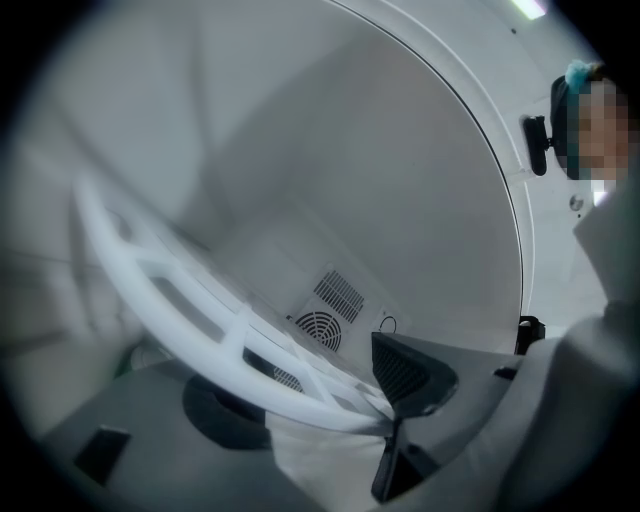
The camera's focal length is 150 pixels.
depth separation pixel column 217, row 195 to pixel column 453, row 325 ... 99 mm.
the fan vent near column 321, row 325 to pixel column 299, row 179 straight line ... 194 mm.
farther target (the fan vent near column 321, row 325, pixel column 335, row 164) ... The fan vent near column 321, row 325.
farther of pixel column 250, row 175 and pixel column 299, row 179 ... Pixel column 299, row 179.
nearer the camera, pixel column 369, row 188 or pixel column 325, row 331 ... Pixel column 369, row 188.
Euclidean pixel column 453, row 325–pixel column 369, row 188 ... 246 mm.
